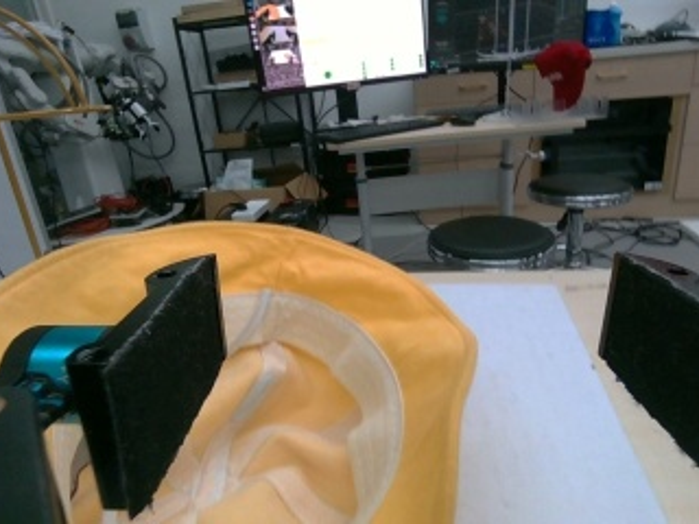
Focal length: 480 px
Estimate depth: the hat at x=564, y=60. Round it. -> 140 cm
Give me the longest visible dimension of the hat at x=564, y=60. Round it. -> 18 cm
